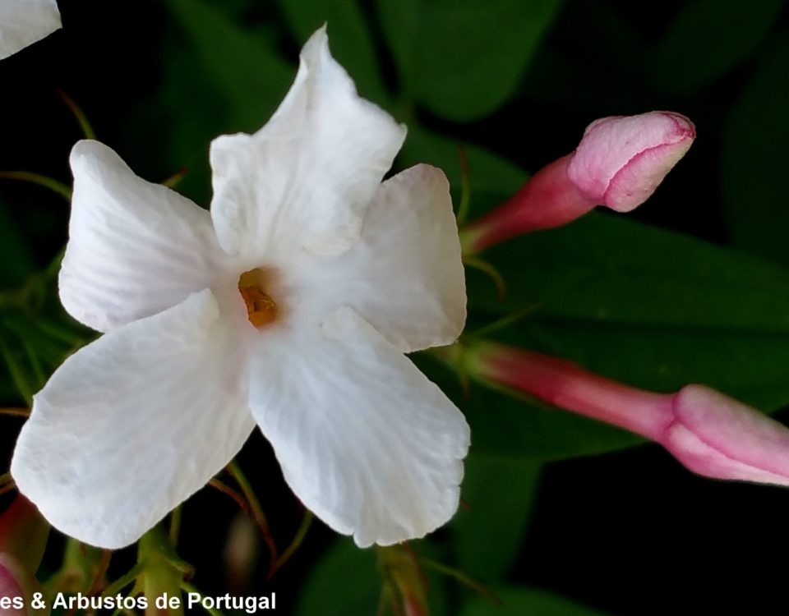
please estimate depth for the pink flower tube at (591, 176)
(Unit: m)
Approximately 0.076 m.

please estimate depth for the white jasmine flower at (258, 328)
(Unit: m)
Approximately 0.075 m.

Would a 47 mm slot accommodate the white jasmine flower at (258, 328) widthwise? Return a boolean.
true

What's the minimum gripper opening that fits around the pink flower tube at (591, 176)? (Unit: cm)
Maybe 0.4 cm.

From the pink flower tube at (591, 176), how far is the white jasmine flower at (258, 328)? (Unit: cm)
About 1.9 cm apart.

